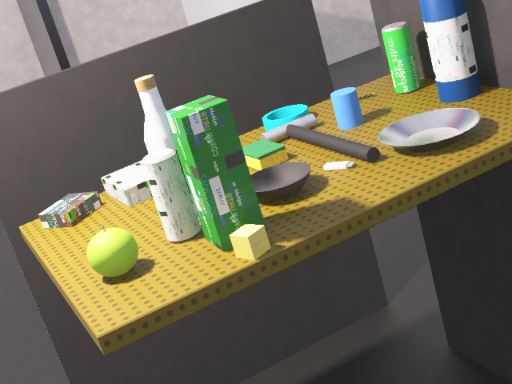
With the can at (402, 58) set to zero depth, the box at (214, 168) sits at -0.48 m.
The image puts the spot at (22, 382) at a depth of 2.48 m.
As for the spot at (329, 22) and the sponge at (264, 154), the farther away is the spot at (329, 22).
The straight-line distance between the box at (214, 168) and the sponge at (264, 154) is 0.31 m.
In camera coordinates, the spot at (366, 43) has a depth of 5.39 m.
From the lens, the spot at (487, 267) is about 1.74 m away.
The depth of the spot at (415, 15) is 1.62 m.
